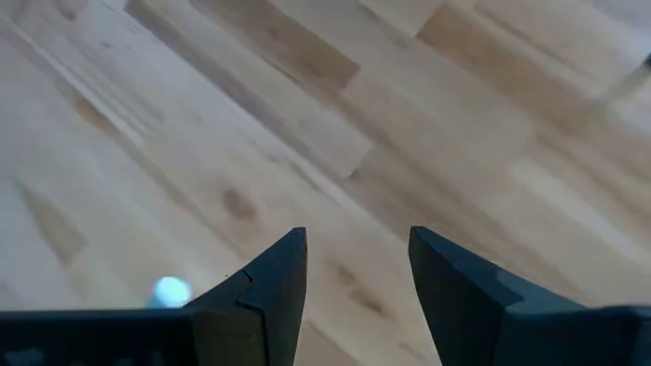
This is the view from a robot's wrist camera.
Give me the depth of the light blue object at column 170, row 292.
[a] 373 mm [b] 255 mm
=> [b]
